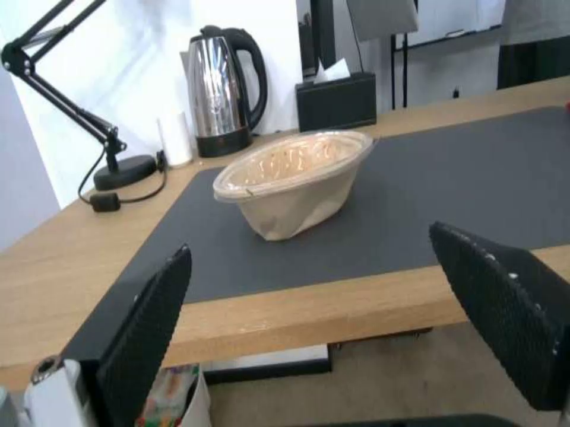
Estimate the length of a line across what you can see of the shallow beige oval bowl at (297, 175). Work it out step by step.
Real size ≈ 12.2 cm
Endpoints: (280, 140), (320, 222)
Size in the image = √((320 − 280)² + (222 − 140)²) = 91 px
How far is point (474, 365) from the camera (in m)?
1.192
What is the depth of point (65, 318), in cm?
30.1
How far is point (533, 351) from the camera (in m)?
0.073
